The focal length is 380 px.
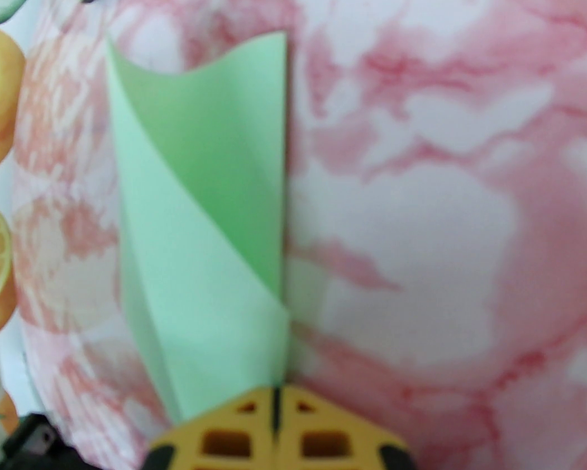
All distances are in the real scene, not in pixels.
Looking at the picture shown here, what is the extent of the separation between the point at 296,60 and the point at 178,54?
6.0 cm

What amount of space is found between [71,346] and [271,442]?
0.251m

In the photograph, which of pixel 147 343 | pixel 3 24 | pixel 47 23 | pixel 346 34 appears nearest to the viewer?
pixel 346 34

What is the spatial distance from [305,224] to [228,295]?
26mm

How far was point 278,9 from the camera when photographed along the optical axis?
0.294 ft

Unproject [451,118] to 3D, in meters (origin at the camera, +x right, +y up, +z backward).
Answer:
(0.031, 0.022, -0.065)

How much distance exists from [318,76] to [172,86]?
0.183ft

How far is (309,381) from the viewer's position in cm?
9.2

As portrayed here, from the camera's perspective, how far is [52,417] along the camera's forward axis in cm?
41.4

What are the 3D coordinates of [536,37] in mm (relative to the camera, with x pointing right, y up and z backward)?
(46, 37, -50)

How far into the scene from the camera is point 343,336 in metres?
0.085

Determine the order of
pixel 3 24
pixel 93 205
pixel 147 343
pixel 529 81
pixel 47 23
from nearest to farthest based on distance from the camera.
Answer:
1. pixel 529 81
2. pixel 147 343
3. pixel 93 205
4. pixel 47 23
5. pixel 3 24

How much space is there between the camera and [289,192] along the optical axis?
92 mm

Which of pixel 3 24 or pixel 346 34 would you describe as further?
pixel 3 24

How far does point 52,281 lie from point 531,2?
1.118ft

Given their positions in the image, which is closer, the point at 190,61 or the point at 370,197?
the point at 370,197

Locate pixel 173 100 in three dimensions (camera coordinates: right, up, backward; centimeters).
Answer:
(-3.8, 4.3, -10.9)

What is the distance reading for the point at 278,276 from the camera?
95 millimetres

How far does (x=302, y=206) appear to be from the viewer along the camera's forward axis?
90mm

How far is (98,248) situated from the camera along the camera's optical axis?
0.585 ft

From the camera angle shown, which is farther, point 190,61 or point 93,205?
point 93,205

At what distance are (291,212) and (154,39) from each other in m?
0.104

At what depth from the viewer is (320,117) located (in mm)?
84
